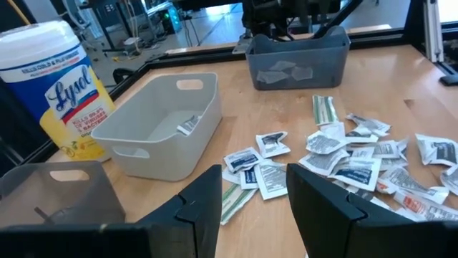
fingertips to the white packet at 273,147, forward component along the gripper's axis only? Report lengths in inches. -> The white packet at 273,147 is 8.3 inches ahead.
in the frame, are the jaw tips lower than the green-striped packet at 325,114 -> Yes.
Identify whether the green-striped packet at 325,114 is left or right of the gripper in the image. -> Hmm, right.
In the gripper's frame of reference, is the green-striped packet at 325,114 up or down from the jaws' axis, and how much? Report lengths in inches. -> The gripper should go 2.0 inches down.
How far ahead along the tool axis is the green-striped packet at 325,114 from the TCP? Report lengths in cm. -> Close to 27.8 centimeters.
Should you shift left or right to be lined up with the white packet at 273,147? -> Right, no doubt.
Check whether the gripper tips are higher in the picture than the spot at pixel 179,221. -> Yes.
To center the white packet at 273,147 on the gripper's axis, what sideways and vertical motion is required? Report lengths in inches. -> Shift 2.0 inches right and 3.2 inches down.
